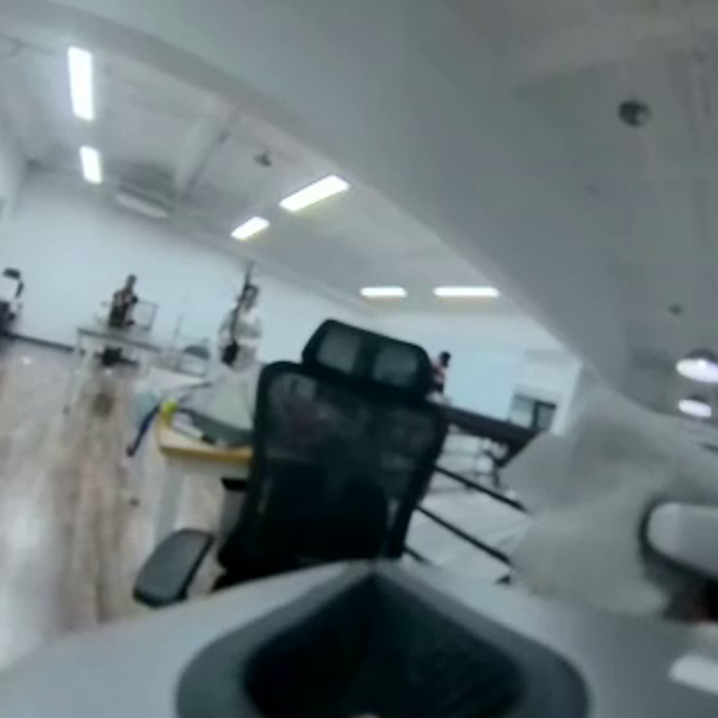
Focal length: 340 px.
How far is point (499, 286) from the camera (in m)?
2.852
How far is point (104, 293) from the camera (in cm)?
475.9
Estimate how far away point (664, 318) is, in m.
3.627
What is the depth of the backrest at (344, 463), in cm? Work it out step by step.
Actual span ≈ 46.1 cm
Edge pixels: (254, 444), (429, 481)
Span in the image = sqrt((429 - 254)^2 + (481 - 444)^2) = 179 px
Depth = focal length * actual span / span in the image = 340 * 46.1 / 179 = 87.6 cm
